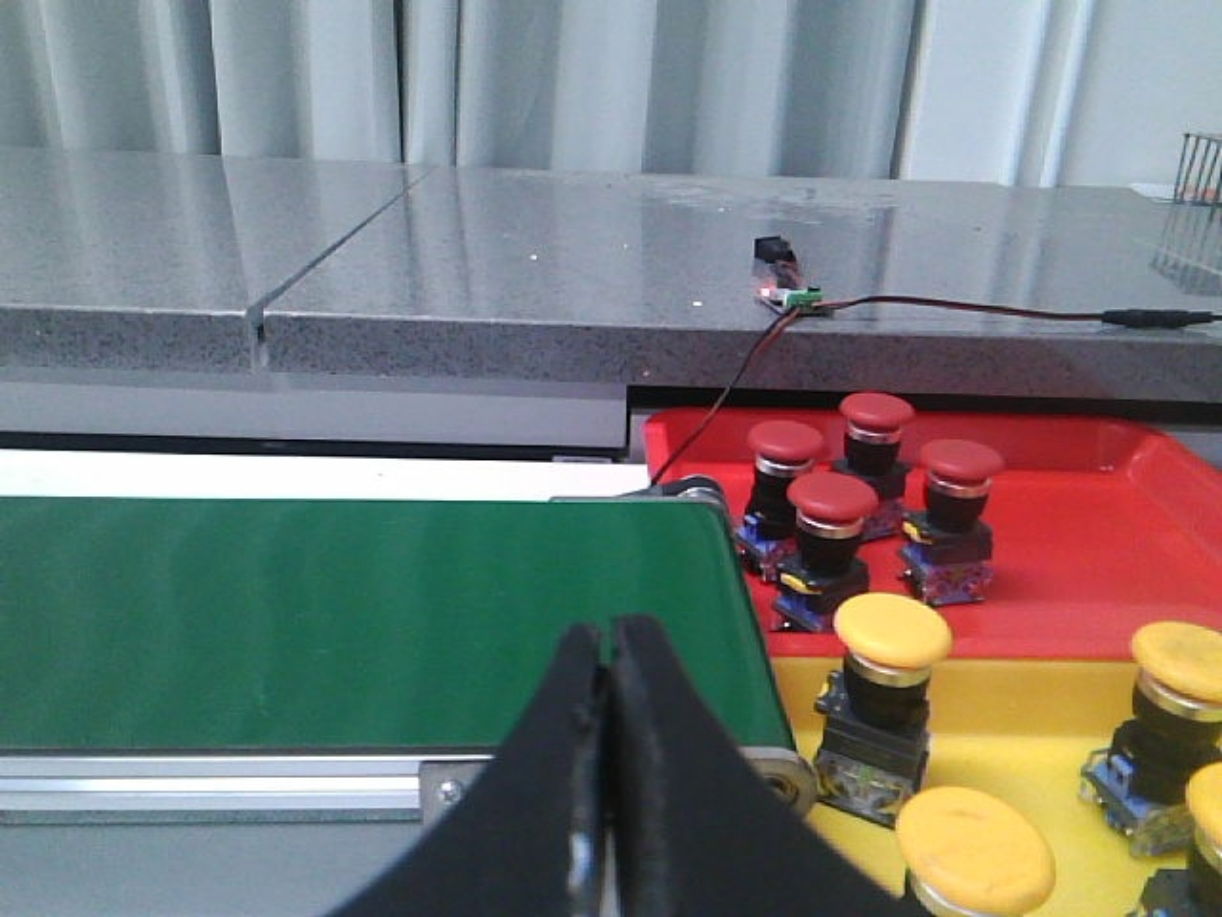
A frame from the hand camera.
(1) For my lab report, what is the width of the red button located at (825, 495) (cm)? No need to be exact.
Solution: 4
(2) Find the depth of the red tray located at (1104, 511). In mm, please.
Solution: 558
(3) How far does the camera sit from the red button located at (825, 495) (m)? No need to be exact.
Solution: 0.40
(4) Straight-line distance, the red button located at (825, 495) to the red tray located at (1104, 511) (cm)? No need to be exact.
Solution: 25
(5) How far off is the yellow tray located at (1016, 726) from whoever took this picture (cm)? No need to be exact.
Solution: 38
